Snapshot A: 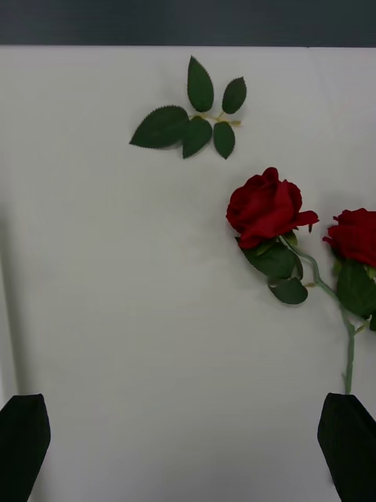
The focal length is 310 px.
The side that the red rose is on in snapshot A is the right.
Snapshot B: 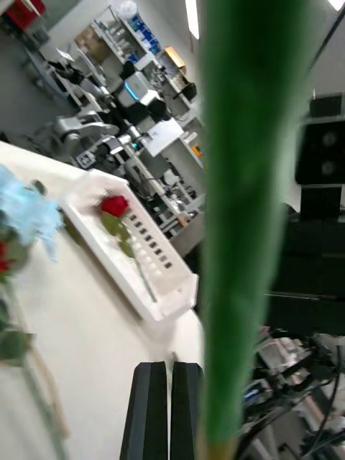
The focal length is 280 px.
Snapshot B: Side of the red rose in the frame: left.
